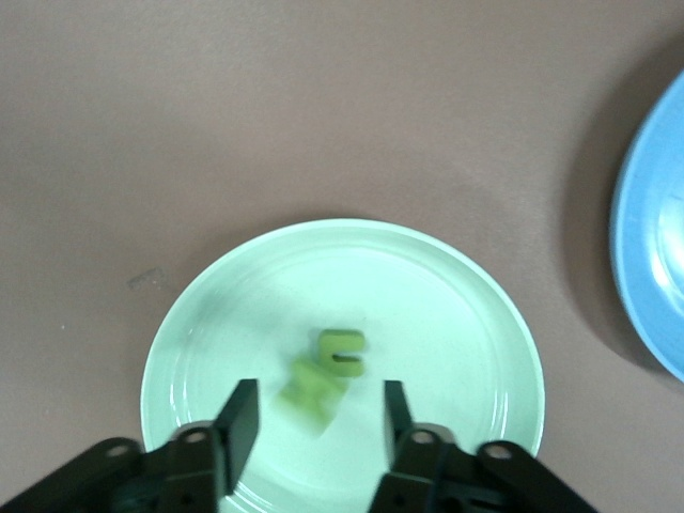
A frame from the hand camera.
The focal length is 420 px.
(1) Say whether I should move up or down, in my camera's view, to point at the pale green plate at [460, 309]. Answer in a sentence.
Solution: Pointing the TCP at the pale green plate means moving it in the image up.
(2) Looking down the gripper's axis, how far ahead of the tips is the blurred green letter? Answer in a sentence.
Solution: The axial distance from the jaws to the blurred green letter is 1.8 inches.
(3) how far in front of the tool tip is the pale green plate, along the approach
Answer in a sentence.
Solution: In the gripper's forward direction, the gap from the tips to the pale green plate measures 1.7 inches.
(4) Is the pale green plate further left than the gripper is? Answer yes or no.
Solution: no
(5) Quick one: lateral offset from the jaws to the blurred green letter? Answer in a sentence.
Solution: The sideways correction needed to align the end effector with the blurred green letter is 0.3 inches left.
